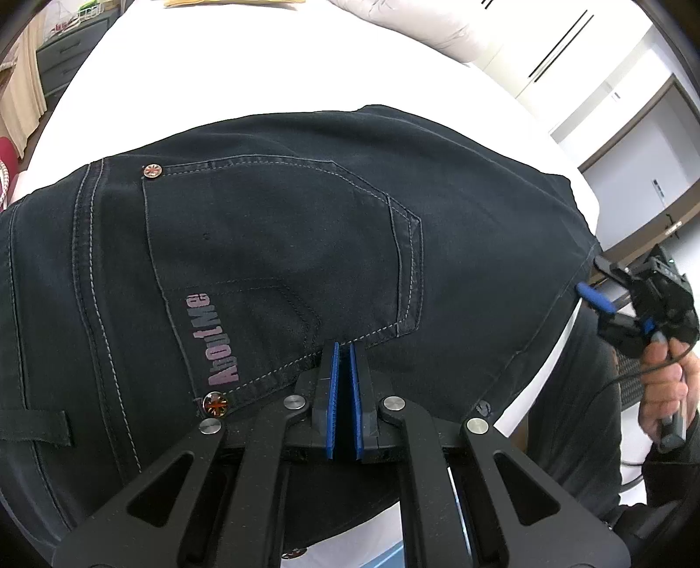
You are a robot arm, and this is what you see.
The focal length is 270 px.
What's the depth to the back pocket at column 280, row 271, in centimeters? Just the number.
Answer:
13.4
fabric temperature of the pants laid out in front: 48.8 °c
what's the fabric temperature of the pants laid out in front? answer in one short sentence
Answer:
the fabric temperature of the pants is 48.8 °c.
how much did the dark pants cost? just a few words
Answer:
can't tell from the photo
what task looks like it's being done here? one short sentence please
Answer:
someone seems to be folding or straightening a pair of dark pants using hand-held grippers.
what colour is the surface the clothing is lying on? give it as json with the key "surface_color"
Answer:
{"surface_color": "white"}
